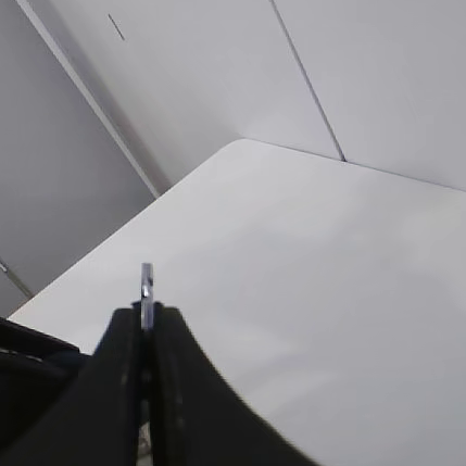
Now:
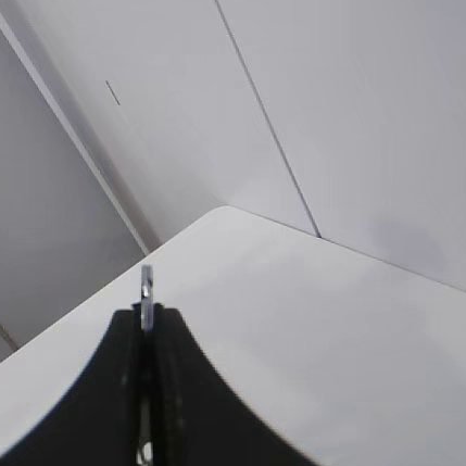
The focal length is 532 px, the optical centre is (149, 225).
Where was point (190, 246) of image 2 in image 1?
[205, 183]
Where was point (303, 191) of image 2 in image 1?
[326, 112]
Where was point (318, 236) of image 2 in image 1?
[343, 160]
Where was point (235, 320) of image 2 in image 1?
[256, 255]
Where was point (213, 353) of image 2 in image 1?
[235, 289]
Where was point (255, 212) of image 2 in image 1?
[273, 142]
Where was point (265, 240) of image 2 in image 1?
[285, 171]
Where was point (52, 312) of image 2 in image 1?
[67, 262]
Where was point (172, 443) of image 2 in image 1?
on the gripper
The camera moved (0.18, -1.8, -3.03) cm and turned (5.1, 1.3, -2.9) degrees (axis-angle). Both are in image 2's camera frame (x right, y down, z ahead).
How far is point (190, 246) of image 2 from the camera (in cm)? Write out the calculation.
In image 1: (205, 183)
Lens distortion: small
Corrected for the turn = (205, 183) rotated by (-5.1, -1.3, 2.9) degrees = (194, 233)
Parallax in y = 233 - 246 = -13 px
Pixels from centre = 233 - 225 = 8 px
Depth = (focal length · move down - pixels from centre · move ahead) / parallax = (532 · (-1.8) - 8 · (-3.03)) / (-13) = (-957.6 - (-24.24)) / (-13) = -933.36 / (-13) = 71.8 cm
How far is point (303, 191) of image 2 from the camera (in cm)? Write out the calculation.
In image 1: (326, 112)
Lens distortion: small
Corrected for the turn = (326, 112) rotated by (-5.1, -1.3, 2.9) degrees = (315, 170)
Parallax in y = 170 - 191 = -21 px
Pixels from centre = 170 - 225 = -55 px
Depth = (focal length · move down - pixels from centre · move ahead) / parallax = (532 · (-1.8) - (-55) · (-3.03)) / (-21) = (-957.6 - 166.65) / (-21) = -1124.25 / (-21) = 53.5 cm
